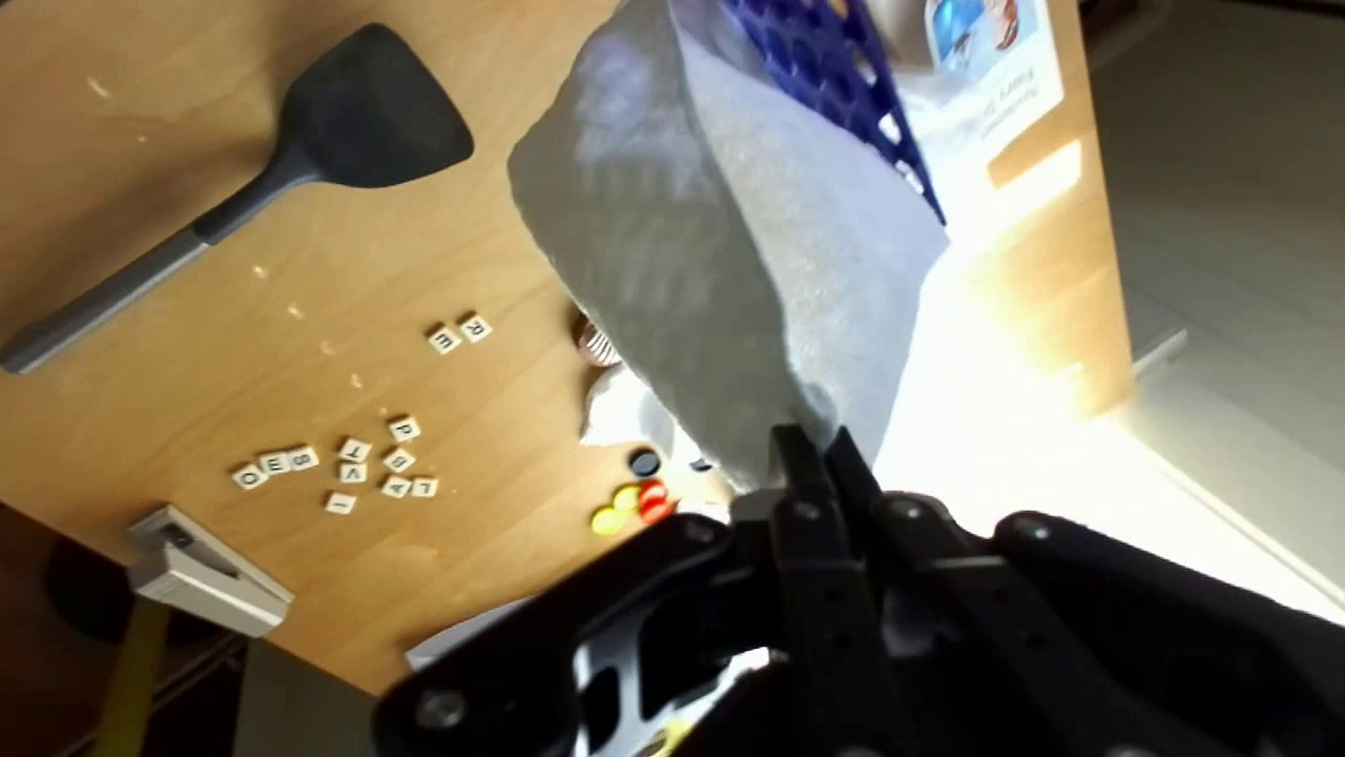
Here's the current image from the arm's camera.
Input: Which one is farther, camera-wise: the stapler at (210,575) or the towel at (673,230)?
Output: stapler
